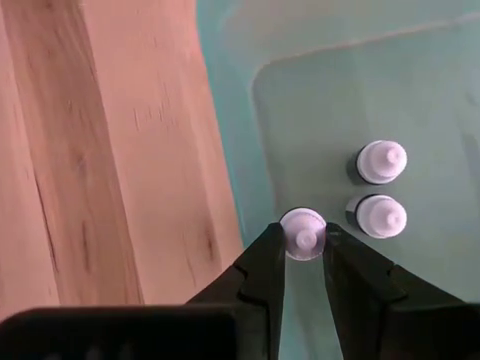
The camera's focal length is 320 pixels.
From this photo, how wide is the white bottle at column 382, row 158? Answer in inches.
0.8 inches
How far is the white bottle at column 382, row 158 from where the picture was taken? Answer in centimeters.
Estimated at 13.0 centimeters.
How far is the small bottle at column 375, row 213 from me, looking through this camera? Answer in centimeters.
13.0 centimeters.
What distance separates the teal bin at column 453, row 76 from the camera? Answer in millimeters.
Estimated at 167 millimeters.
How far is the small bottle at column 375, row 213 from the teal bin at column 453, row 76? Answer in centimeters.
I'd say 9.3 centimeters.
